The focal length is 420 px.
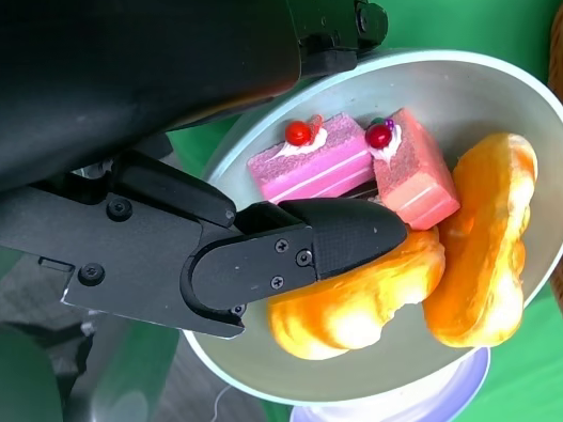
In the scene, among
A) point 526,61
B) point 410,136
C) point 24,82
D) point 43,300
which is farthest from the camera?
point 43,300

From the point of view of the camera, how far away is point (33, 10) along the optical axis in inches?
2.52

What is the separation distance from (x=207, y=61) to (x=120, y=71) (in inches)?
0.69

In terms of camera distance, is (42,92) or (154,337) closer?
(42,92)

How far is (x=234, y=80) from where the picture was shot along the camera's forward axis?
0.09m

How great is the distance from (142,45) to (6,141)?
0.086 ft

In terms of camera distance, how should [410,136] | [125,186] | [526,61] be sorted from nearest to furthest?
1. [125,186]
2. [410,136]
3. [526,61]

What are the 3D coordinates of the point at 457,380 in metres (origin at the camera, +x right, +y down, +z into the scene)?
(0.188, 0.181, 0.434)

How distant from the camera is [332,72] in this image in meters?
0.15

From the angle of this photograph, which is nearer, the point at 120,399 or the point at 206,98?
the point at 206,98

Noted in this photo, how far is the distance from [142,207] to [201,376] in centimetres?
140.3

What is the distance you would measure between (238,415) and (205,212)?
62.66 inches

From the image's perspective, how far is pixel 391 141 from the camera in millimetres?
194

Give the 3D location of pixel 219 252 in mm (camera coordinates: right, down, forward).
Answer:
(-17, 11, 118)

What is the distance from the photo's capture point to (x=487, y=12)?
0.24 metres

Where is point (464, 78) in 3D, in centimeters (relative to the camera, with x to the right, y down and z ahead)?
(8.4, -6.1, 18.6)

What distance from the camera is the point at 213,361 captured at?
0.663 ft

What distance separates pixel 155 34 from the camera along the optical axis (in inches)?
2.90

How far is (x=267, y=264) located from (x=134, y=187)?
1.70 inches

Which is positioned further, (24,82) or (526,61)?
(526,61)

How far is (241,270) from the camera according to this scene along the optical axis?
0.12 metres

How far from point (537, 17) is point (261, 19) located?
23.8 cm

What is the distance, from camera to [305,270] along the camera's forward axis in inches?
5.17
